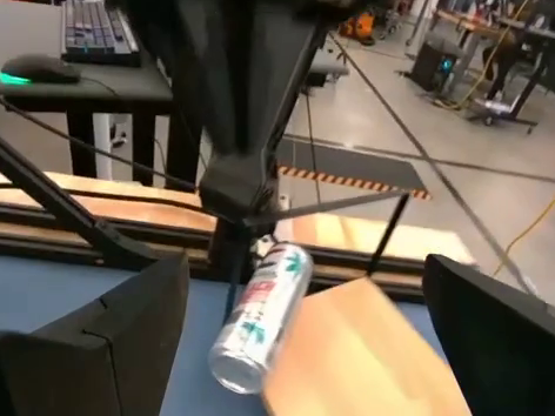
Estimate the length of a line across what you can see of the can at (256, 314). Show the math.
Actual span ≈ 5.0 cm
Edge pixels: (237, 305), (286, 328)
Span in pixels = sqrt((286 - 237)^2 + (328 - 305)^2) = 54 px
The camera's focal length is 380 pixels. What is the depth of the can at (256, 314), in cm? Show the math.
Depth = focal length * actual span / span in pixels = 380 * 5.0 / 54 = 35.2 cm
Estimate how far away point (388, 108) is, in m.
3.422
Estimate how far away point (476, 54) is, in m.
4.219
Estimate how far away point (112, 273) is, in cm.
45.5
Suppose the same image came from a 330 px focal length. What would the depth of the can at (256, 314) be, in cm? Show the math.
Depth = focal length * actual span / span in pixels = 330 * 5.0 / 54 = 30.6 cm
